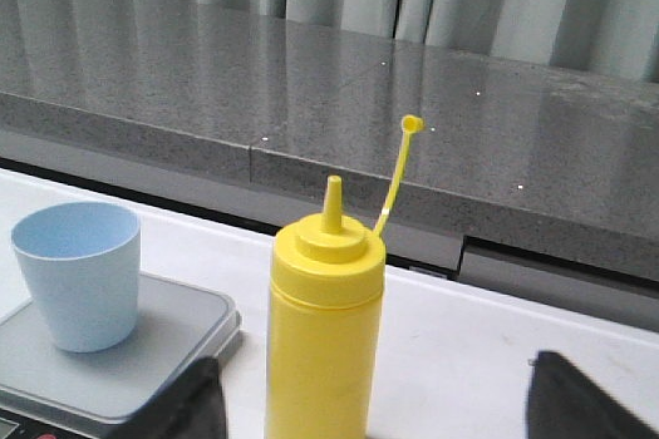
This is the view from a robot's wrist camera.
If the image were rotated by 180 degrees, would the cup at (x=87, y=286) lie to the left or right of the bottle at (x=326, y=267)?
Right
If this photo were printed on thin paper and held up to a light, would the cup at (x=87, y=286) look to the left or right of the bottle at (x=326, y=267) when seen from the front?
Left
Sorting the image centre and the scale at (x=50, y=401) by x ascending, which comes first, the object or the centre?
The object
